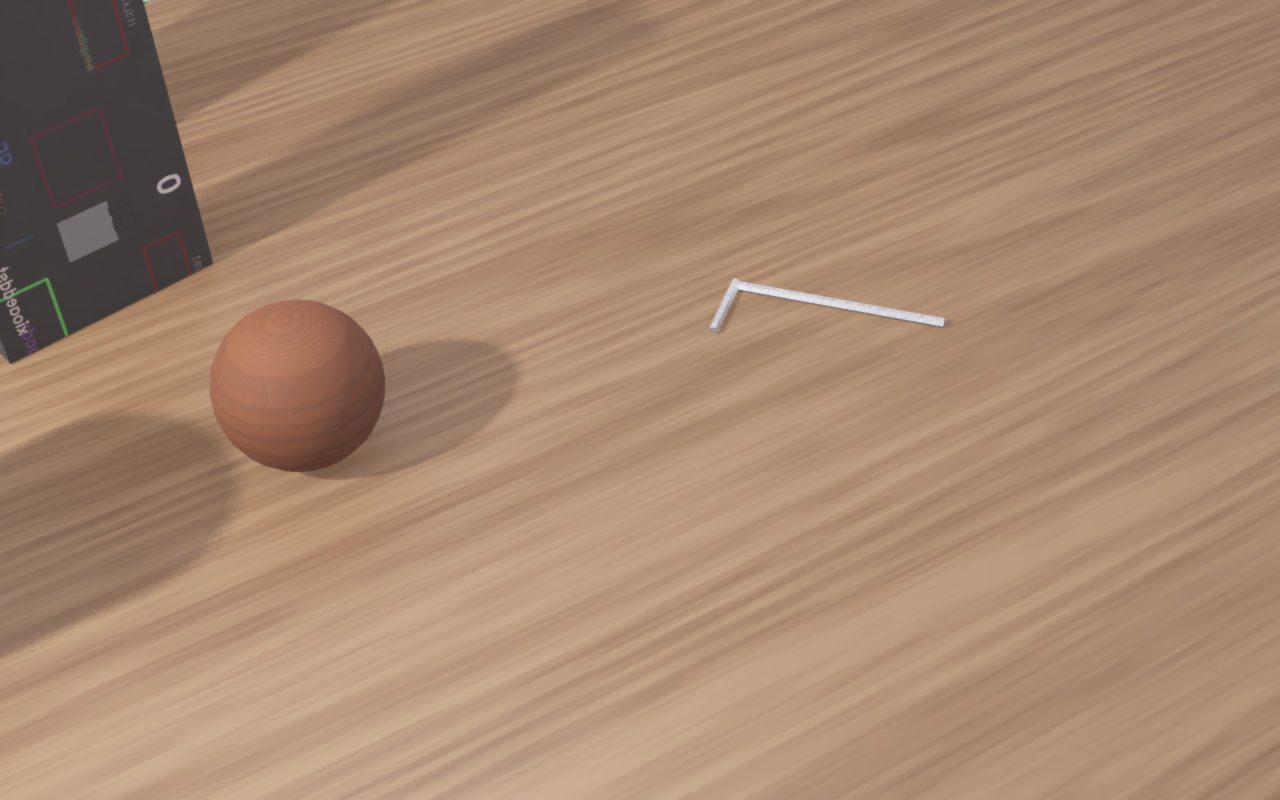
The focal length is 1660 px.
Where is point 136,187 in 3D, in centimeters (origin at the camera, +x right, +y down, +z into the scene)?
(-18.3, -7.7, 60.2)

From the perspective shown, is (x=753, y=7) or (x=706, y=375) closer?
(x=706, y=375)

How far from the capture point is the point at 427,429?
1.868 ft

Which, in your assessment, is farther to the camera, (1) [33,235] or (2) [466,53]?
(2) [466,53]

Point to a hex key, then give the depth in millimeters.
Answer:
[819,302], 609 millimeters

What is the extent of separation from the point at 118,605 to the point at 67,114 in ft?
0.570

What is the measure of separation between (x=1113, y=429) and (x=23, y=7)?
385mm

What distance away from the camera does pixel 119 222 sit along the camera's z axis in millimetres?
604

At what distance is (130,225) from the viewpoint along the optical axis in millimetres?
608

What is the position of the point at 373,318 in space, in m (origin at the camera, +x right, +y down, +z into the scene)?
(-0.099, -0.030, 0.615)

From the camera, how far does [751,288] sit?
615 millimetres

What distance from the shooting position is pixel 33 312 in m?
0.598

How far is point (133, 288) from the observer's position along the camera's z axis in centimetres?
62.3

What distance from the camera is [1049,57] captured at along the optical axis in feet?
2.400

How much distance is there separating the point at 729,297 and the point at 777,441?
75 mm

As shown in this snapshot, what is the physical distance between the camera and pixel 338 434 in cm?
52.9

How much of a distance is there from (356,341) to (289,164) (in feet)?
0.610

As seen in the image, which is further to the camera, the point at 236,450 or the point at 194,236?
the point at 194,236
